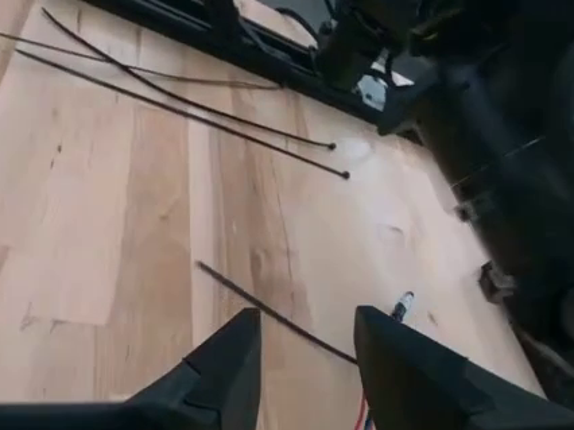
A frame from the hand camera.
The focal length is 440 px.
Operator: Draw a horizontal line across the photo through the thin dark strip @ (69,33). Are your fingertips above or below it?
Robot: The fingertips appear below the thin dark strip @ (69,33) in the photo.
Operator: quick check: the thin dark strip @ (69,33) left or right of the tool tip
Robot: Aligning the TCP with the thin dark strip @ (69,33) requires a shift to the left.
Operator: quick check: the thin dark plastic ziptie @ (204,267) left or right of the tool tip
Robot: Aligning the TCP with the thin dark plastic ziptie @ (204,267) requires a shift to the left.
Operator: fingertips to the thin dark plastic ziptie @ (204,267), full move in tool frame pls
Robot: The TCP reaches the thin dark plastic ziptie @ (204,267) after a tool-frame translation of 0.054 m left, 0.057 m down and 0.162 m forward.
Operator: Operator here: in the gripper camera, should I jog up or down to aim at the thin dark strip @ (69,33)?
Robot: Aiming the end effector at the thin dark strip @ (69,33) requires, in the camera image, a move up.
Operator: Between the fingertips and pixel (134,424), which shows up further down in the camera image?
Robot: Pixel (134,424) is further down in the camera image.
